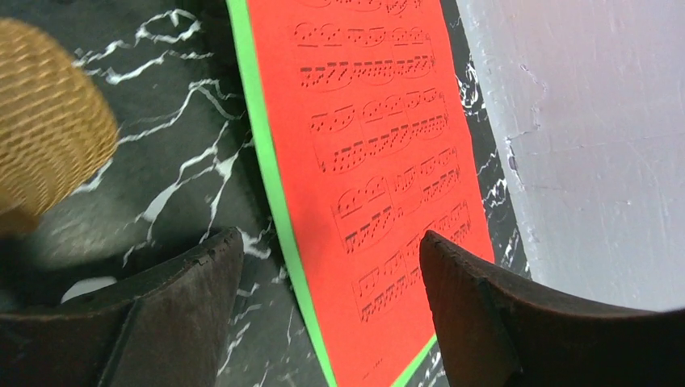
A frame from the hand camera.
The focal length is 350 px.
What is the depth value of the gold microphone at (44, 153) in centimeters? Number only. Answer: 8.0
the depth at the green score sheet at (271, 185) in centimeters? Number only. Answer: 15.9
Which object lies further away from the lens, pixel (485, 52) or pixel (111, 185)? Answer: pixel (485, 52)
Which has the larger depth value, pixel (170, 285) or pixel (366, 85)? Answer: pixel (366, 85)
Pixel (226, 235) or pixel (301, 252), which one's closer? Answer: pixel (226, 235)
